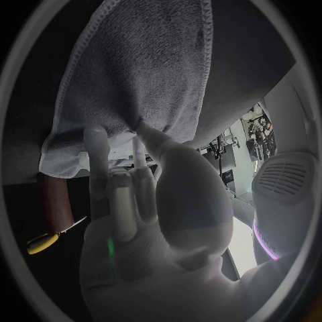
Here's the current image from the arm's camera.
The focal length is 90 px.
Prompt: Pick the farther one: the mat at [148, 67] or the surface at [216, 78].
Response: The surface at [216, 78] is the farther one.

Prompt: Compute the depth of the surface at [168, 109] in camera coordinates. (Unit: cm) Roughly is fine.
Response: 11 centimetres or so.

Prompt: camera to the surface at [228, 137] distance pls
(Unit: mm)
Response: Maybe 1096 millimetres.

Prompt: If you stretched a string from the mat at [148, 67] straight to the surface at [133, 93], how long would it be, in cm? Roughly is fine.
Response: I get 2 centimetres.

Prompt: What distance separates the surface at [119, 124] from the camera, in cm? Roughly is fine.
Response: The camera is 10 centimetres from the surface at [119, 124].

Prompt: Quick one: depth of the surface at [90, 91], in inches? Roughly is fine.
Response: 2 inches or so.

